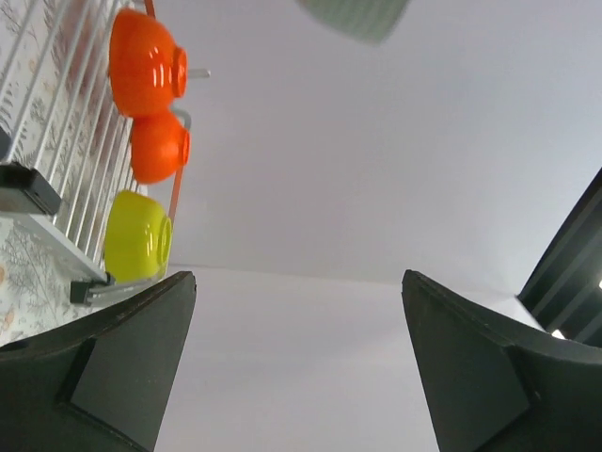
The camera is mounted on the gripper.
nearer to lens (pixel (172,348) / the lime green bowl located at (136,236)):
pixel (172,348)
depth of pixel (560,431):
6.1 centimeters
range to pixel (392,419):
66.9 centimeters
